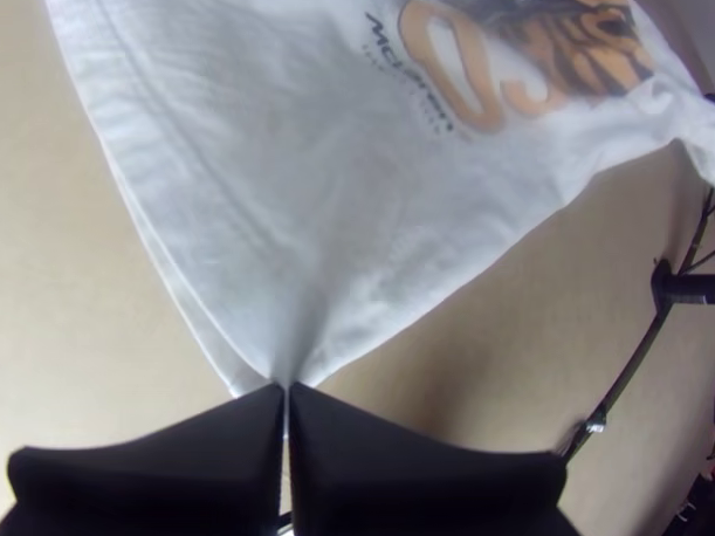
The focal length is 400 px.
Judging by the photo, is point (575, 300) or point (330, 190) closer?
point (330, 190)

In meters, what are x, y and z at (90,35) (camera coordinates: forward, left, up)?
(0.164, 0.143, 0.137)

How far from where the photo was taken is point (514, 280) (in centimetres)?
24.8

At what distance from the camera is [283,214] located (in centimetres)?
20.1

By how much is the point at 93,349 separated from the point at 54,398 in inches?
1.44

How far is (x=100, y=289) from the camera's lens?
166 millimetres

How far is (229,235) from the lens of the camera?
19.1cm

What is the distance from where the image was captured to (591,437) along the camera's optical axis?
277 millimetres

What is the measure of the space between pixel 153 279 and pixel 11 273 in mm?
81

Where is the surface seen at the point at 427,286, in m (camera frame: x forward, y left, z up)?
(0.224, -0.040, -0.010)

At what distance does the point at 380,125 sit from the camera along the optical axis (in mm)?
226

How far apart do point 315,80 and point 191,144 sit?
0.081 metres

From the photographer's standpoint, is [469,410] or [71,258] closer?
[71,258]

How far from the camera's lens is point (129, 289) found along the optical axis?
0.563 ft

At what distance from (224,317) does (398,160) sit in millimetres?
130

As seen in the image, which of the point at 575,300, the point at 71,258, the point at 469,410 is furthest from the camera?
the point at 575,300

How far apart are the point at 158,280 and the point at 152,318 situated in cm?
1.9

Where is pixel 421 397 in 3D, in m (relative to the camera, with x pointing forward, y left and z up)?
(0.221, -0.039, -0.073)

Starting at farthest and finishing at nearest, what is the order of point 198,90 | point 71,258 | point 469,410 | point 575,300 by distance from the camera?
1. point 575,300
2. point 469,410
3. point 198,90
4. point 71,258

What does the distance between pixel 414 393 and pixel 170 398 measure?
0.132m

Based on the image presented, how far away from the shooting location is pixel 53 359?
0.155 metres

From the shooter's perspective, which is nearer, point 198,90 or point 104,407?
point 104,407

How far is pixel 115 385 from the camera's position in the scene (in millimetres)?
166
